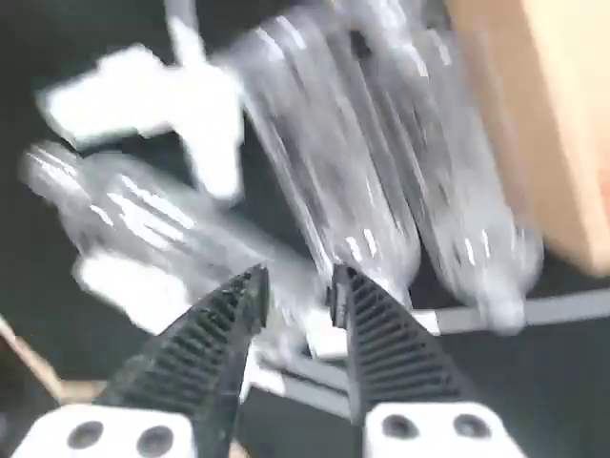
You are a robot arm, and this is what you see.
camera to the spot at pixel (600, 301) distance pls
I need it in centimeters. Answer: 21.0cm
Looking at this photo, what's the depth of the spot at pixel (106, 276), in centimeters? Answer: 19.0cm
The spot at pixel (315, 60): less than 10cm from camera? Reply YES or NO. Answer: NO
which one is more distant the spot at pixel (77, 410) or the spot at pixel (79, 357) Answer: the spot at pixel (79, 357)
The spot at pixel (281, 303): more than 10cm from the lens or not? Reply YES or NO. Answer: YES
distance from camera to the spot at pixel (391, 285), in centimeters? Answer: 19.5cm
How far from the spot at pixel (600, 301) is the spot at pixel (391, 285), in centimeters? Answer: 10.6cm
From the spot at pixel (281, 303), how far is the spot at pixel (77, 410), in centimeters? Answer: 12.5cm
